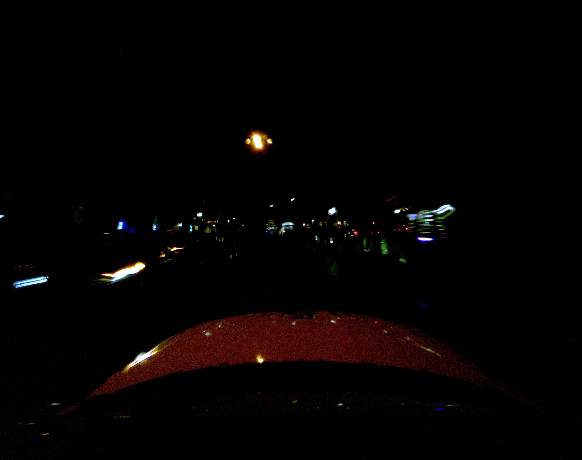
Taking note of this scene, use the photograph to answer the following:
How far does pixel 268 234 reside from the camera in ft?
105

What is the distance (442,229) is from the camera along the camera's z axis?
25.2 feet

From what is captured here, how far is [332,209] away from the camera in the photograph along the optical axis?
905 inches

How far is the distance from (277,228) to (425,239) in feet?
82.1

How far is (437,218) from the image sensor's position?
307 inches

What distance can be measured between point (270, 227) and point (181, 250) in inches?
1056

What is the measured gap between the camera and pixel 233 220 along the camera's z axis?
33.1 m

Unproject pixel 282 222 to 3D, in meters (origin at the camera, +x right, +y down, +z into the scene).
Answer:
(-1.96, -1.05, 34.06)

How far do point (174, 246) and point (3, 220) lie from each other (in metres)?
8.68

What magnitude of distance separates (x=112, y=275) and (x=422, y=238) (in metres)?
9.29

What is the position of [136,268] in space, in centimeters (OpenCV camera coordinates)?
(-292, 73, 401)

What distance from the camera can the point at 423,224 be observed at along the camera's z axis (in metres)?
8.66

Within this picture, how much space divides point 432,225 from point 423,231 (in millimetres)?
1049

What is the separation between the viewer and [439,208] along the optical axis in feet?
25.3

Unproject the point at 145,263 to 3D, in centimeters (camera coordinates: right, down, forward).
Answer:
(-289, 66, 420)

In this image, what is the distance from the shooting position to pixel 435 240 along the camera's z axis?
767 centimetres

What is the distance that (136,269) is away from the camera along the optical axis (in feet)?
13.3
